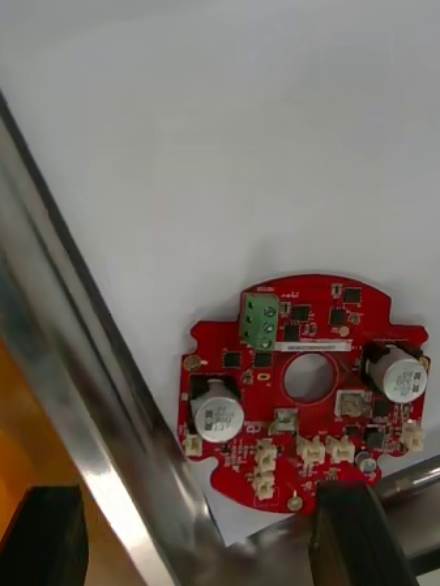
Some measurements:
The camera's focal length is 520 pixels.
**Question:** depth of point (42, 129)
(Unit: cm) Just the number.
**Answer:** 14.6

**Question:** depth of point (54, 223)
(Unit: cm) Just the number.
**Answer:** 15.6

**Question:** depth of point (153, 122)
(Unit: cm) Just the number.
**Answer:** 15.1

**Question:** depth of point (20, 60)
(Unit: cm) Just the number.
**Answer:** 13.8

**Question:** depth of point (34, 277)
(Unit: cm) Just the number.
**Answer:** 14.3

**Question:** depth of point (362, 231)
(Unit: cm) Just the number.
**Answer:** 17.5

